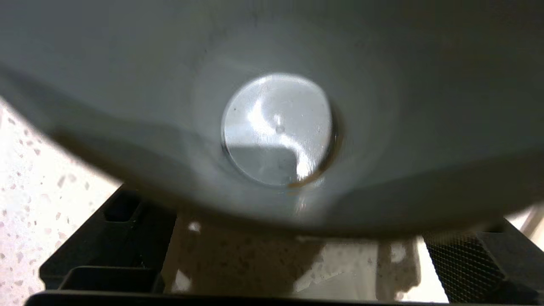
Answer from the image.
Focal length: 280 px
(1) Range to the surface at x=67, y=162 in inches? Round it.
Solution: 5
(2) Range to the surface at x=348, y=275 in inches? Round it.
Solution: 5
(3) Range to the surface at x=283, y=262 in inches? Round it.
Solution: 5
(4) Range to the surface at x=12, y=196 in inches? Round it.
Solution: 5
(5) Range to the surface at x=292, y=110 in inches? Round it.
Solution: 5
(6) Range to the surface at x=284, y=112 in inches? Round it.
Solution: 5
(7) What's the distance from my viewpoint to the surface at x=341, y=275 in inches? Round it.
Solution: 5
